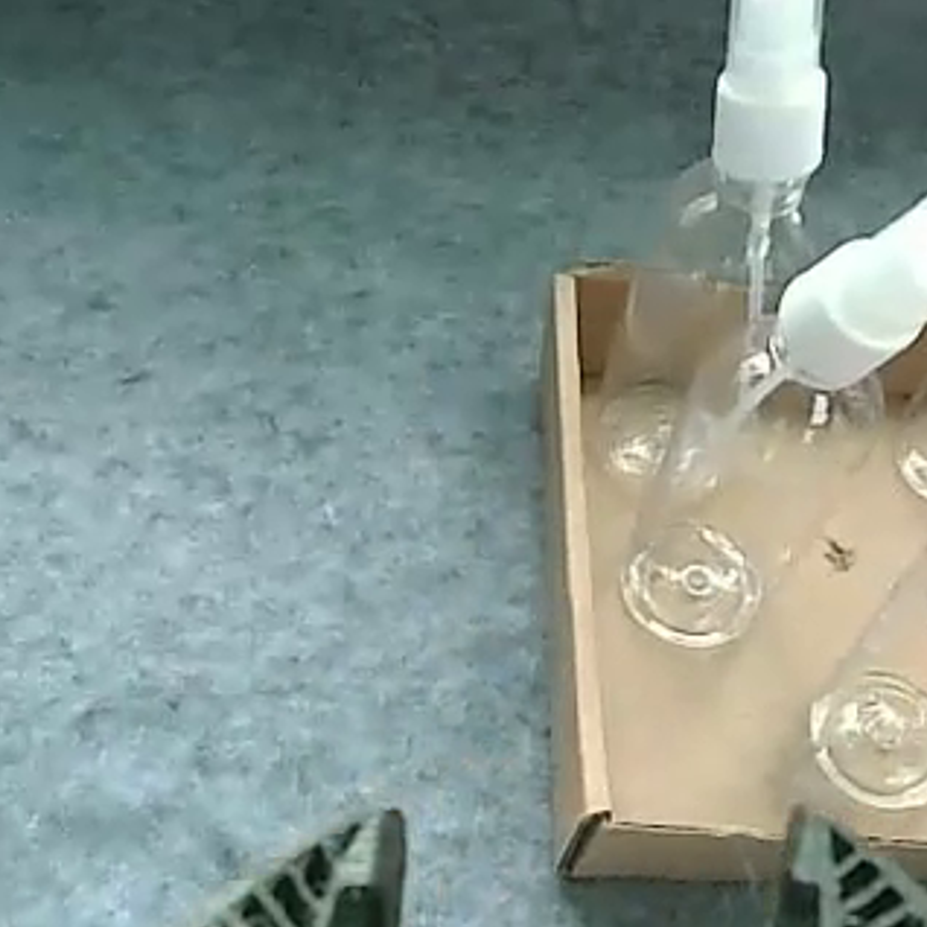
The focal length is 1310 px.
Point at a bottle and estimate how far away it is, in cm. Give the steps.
Pixel: (733, 505)
Edge pixels: (720, 349), (867, 454)
Span in pixels = √((867 - 720)² + (454 - 349)²) = 181 px
Real span ≈ 3.8 cm
Distance = focal length · real span / span in pixels = 1310 · 3.8 / 181 = 27.5 cm
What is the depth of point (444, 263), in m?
0.397
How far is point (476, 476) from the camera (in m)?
0.363
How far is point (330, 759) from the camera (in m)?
0.319
